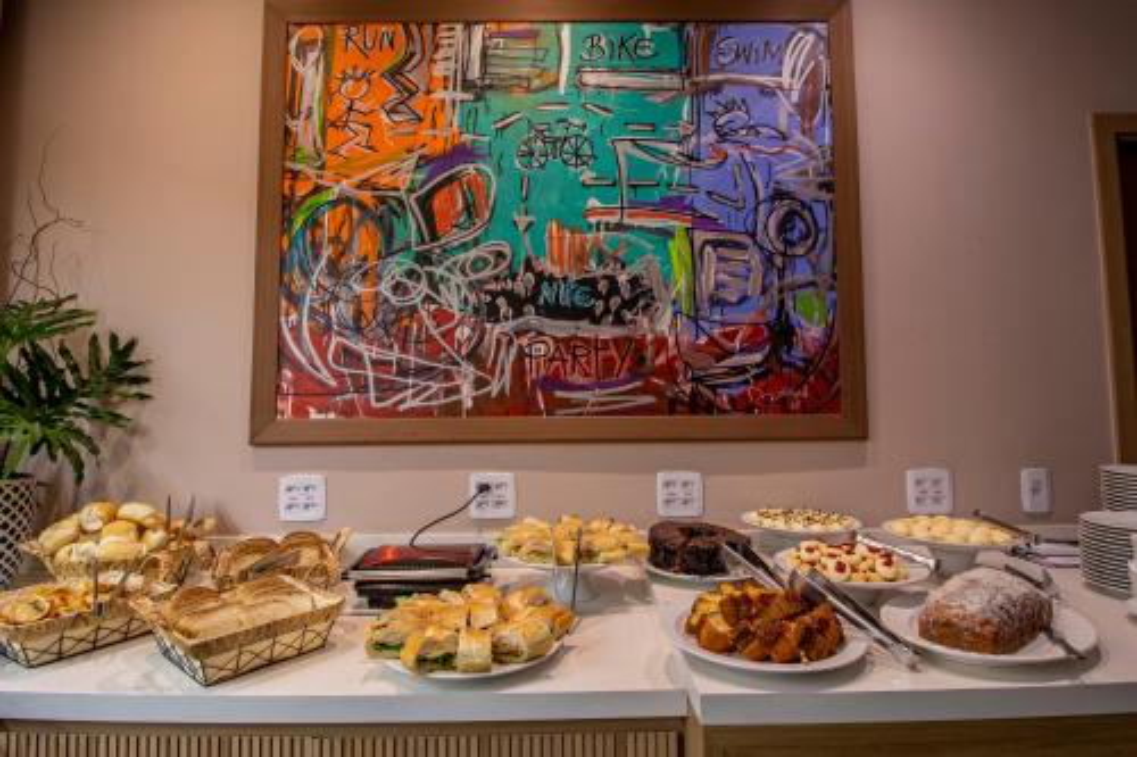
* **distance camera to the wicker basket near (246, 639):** 1.151 m
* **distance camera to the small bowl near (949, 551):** 1.520 m
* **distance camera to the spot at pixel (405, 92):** 1.793 m
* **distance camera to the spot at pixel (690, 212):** 1.789 m
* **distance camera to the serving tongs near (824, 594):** 1.253 m
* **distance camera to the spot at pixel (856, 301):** 1.799 m
